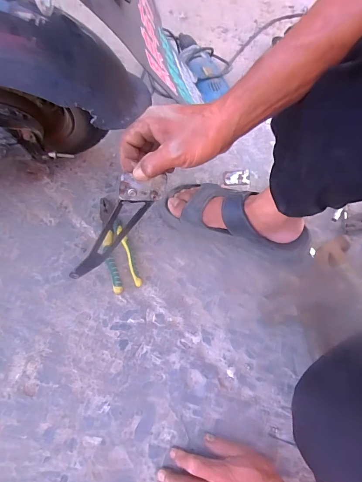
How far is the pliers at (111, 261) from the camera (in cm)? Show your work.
Opposite edges: (107, 198), (135, 286)
Physical size parallel to the image plane ≈ 17.6 cm
Size in the image = √((135 − 107)² + (286 − 198)²) = 92 px
Focal length ≈ 330 px
Depth = focal length × physical size ÷ size in the image = 330 × 17.6 ÷ 92 = 63.1 cm
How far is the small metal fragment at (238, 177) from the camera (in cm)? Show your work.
Opposite edges: (222, 179), (249, 177)
Physical size parallel to the image plane ≈ 5.8 cm
Size in the image = √((249 − 222)² + (179 − 177)²) = 27 px
Depth = focal length × physical size ÷ size in the image = 330 × 5.8 ÷ 27 = 70.9 cm
